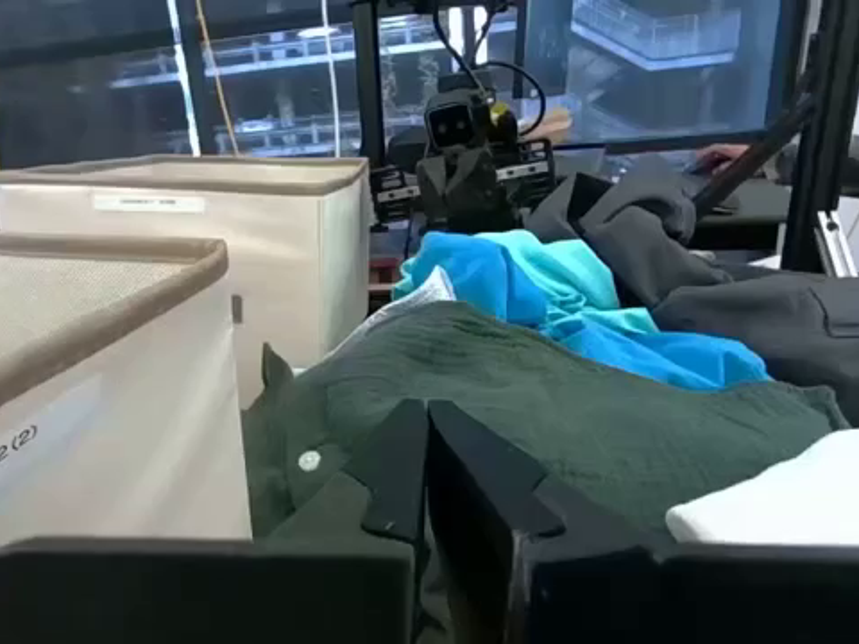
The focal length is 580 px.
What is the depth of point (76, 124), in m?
3.206
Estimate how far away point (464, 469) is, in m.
0.075
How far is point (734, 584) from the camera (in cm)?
3.4
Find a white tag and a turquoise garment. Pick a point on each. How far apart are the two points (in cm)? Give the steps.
White tag: pixel (115, 203), depth ≈ 48.6 cm
Turquoise garment: pixel (541, 285), depth ≈ 45.3 cm
Difference in the image plane ≈ 35.5 cm
Depth difference = 48.6 − 45.3 = 3.3 cm
Distance = √(difference in the image plane² + depth difference²) = √(35.5² + 3.3²) = 35.7 cm
